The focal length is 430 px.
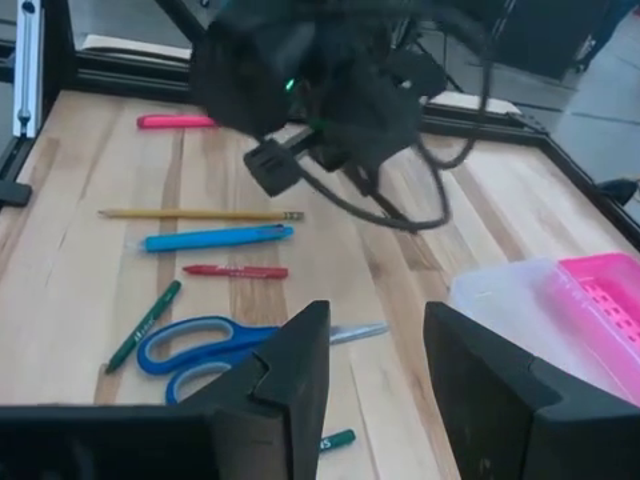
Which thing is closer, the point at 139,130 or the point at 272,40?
the point at 272,40

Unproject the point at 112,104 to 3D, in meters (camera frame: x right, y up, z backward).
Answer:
(-0.250, 0.164, -0.533)

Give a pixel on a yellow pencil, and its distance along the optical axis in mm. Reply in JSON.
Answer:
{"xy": [198, 214], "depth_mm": 420}

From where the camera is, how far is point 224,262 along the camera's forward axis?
388mm

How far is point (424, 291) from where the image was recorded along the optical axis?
416 millimetres

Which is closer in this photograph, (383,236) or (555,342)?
(555,342)

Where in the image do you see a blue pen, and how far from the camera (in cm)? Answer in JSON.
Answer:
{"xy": [219, 239], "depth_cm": 39.3}

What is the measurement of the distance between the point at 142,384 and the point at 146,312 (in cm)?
6.0

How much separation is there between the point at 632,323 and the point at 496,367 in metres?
0.486

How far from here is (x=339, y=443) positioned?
0.286 meters

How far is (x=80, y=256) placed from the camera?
0.358m

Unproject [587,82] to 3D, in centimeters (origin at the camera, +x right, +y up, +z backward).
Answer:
(257.0, 151.7, -403.1)

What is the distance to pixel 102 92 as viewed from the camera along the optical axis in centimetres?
54.4

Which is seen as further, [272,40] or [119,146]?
[119,146]

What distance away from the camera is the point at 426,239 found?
1.560 feet

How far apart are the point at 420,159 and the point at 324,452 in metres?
0.432

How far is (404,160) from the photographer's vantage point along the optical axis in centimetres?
59.3

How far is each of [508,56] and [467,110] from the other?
3.684m

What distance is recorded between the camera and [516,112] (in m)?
0.783
